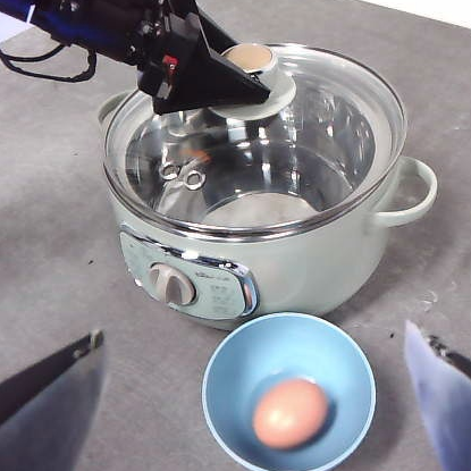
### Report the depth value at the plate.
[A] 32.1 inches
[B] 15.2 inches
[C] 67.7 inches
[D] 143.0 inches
B

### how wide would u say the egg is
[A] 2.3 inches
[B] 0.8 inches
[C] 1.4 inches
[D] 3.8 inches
A

